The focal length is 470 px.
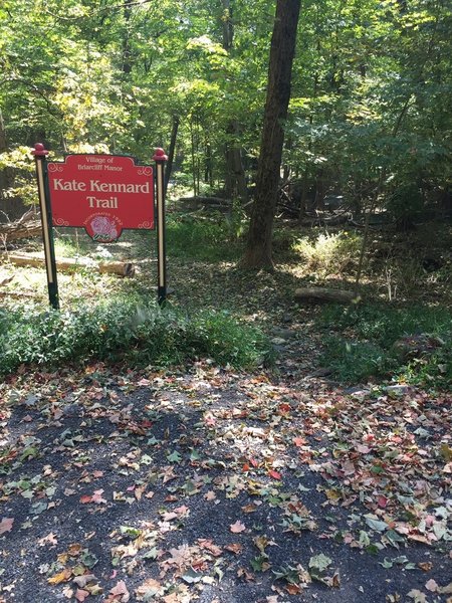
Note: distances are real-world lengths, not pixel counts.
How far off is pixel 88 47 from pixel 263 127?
6.72 metres

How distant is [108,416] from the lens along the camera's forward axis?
155 inches

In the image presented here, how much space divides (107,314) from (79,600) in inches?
132

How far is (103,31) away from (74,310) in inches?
709

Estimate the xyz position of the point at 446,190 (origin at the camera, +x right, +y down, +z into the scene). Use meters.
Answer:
(5.05, -2.54, 10.86)

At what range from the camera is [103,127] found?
1245 cm

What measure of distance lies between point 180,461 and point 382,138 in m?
5.48

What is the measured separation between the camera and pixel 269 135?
9336 millimetres

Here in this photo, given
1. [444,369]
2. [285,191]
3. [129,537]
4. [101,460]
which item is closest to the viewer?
[129,537]

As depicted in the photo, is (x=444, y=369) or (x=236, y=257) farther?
(x=236, y=257)

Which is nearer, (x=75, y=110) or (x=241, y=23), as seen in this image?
(x=75, y=110)

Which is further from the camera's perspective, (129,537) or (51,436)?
(51,436)

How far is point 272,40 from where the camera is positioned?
9000 millimetres

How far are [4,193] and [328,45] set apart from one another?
9166mm

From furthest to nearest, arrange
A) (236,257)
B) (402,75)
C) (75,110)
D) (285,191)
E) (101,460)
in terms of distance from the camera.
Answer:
(285,191)
(236,257)
(75,110)
(402,75)
(101,460)

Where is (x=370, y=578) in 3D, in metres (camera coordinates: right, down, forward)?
(0.75, 1.44, 2.47)

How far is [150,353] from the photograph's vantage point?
5039 millimetres

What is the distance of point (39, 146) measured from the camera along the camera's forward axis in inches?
221

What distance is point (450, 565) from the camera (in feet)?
8.38

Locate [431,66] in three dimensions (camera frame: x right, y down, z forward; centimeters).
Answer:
(303, -345, 698)

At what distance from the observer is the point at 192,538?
2697mm

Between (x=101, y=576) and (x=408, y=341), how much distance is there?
162 inches

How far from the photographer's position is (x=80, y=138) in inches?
417
